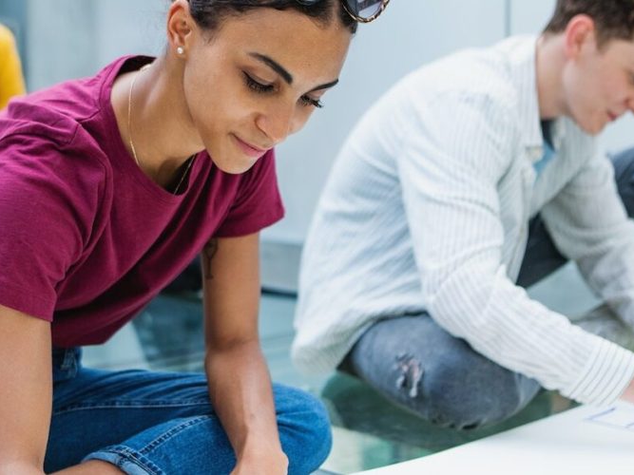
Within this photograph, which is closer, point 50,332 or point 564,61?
point 50,332

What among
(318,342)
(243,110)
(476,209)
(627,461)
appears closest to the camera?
(243,110)

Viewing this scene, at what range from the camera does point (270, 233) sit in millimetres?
3064

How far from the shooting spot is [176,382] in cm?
135

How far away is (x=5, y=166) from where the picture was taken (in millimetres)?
1023

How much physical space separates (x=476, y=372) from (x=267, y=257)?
160 cm

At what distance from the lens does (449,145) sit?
1565 millimetres

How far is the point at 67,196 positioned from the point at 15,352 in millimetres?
154

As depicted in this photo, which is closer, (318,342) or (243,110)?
(243,110)

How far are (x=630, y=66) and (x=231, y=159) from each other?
806mm

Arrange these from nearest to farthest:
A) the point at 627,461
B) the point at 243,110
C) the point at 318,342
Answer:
the point at 243,110 < the point at 627,461 < the point at 318,342

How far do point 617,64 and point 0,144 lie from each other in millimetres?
965

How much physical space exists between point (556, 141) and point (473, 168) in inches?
12.0

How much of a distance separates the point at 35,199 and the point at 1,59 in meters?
1.93

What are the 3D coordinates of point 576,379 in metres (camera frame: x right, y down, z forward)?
(0.33, 0.18, 1.40)

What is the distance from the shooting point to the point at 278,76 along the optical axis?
1020 mm

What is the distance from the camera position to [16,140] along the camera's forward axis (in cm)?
106

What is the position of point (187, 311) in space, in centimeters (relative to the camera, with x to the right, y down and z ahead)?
(-35, 20, 292)

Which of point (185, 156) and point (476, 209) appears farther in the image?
point (476, 209)

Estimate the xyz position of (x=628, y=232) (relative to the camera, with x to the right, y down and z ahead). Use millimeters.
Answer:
(554, -9, 1943)

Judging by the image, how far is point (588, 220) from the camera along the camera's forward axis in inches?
76.1

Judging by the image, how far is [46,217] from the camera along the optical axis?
3.30ft

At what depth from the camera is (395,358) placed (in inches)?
65.1
